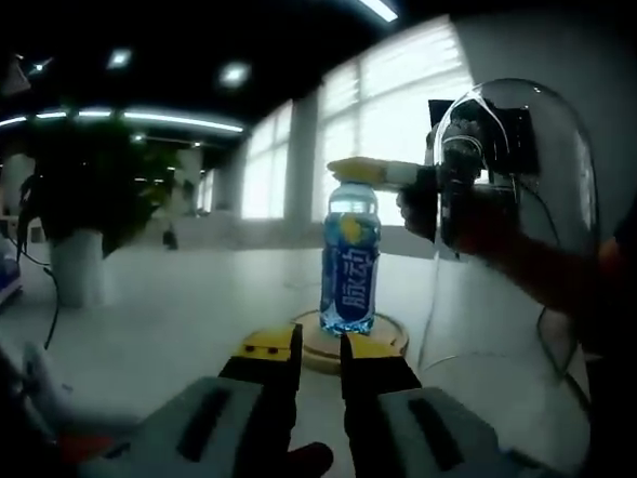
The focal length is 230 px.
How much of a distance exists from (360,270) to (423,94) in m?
1.86

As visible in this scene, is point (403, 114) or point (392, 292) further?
point (403, 114)

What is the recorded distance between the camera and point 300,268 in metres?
0.78

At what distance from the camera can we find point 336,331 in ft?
0.87

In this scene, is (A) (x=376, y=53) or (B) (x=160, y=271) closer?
(B) (x=160, y=271)

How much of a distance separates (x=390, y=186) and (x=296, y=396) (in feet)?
0.77

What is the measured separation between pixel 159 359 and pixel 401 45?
102.52 inches

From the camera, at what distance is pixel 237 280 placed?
0.56 meters

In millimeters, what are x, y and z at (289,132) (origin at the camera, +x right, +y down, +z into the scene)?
(-418, -1481, 2938)

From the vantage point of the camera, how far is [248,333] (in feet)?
0.94

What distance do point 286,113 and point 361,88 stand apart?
4.905 ft

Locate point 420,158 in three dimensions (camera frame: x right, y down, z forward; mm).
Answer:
(753, -594, 1505)

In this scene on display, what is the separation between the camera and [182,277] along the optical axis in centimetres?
52.1

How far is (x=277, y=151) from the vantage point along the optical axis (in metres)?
3.14

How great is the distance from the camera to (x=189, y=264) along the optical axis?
0.69 m

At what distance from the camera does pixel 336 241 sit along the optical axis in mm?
253

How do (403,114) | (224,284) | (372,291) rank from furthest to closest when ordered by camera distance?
(403,114) > (224,284) > (372,291)

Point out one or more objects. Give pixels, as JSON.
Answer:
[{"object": "potted plant", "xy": [78, 210]}]
